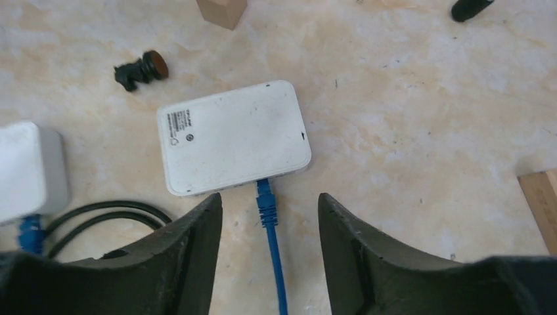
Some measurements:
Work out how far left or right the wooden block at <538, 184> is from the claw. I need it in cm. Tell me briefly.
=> Around 18.7 centimetres to the right.
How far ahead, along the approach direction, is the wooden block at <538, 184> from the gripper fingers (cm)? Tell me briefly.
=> Still 3.3 centimetres.
